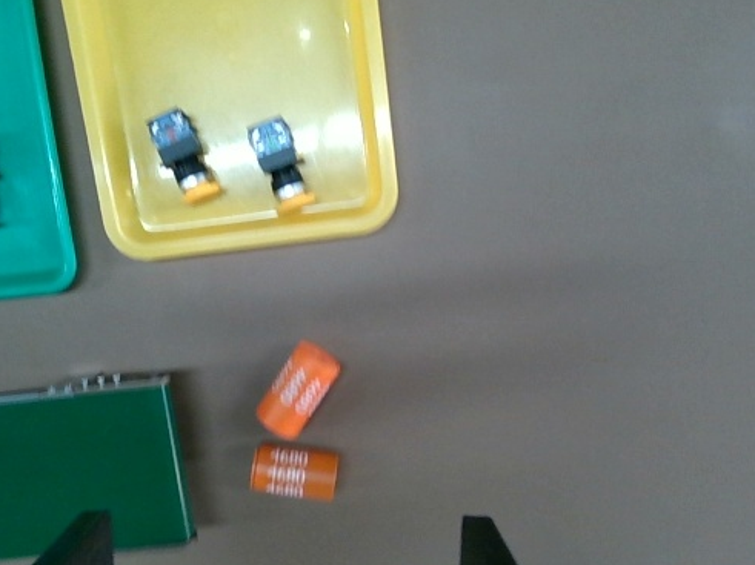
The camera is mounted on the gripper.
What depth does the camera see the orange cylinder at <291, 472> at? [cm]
Approx. 56.8 centimeters.

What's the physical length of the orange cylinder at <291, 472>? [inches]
Approx. 3.2 inches.

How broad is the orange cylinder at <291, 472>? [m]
Approx. 0.046 meters.

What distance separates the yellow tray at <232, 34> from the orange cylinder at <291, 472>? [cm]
Approx. 40.5 centimeters.

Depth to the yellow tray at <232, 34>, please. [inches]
Approx. 20.7 inches.

